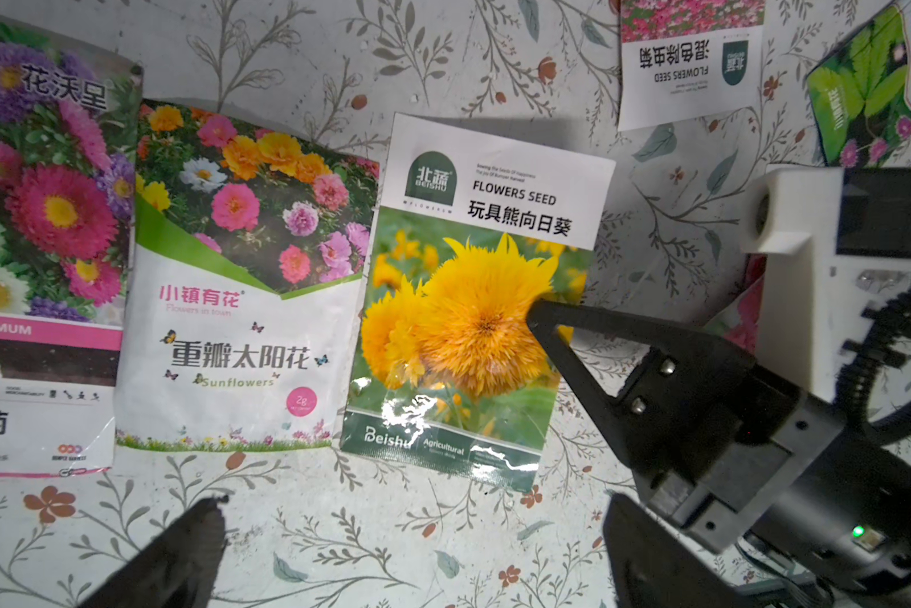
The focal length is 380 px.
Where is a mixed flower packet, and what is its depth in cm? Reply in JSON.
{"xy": [244, 289], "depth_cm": 18.5}
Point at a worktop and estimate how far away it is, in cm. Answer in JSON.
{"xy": [450, 47], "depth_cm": 18.9}
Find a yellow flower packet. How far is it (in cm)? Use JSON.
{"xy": [469, 313], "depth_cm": 20.4}
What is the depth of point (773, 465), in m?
0.129
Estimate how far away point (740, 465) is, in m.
0.133
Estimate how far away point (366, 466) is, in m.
0.229
